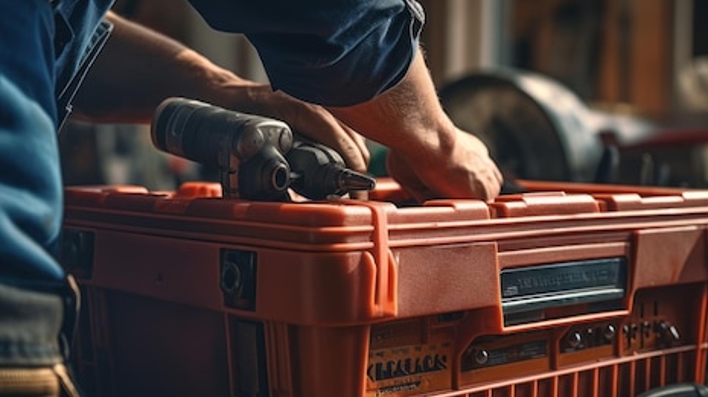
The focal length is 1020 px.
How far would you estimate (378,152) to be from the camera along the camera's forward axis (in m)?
1.48

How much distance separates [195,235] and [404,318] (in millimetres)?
193

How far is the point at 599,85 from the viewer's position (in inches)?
164

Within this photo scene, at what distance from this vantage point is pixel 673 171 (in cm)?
178

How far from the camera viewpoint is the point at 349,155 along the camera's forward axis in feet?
3.27

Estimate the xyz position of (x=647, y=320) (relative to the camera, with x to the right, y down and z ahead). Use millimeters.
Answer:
(306, 127, 1062)

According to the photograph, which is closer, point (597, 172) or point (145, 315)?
point (145, 315)

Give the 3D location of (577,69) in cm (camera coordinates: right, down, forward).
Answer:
(92, -53, 420)

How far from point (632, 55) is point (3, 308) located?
3.67 meters

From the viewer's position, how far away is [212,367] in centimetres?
90

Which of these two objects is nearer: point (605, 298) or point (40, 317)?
point (40, 317)

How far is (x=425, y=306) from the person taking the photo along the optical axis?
2.75ft

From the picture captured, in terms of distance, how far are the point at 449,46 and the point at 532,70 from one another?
0.58m

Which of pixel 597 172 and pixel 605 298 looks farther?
pixel 597 172

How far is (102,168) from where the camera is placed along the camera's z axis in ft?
8.06

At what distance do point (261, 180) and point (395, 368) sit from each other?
7.7 inches

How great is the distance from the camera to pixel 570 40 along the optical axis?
4.21 metres

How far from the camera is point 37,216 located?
65 centimetres

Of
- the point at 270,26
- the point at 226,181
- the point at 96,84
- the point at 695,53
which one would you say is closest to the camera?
the point at 270,26

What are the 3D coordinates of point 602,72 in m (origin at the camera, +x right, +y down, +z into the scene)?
(1.01, -0.51, 4.16)

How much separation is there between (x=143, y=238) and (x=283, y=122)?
171mm

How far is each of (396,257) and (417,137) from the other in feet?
0.66

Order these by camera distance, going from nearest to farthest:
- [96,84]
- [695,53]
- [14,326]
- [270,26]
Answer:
[14,326] → [270,26] → [96,84] → [695,53]
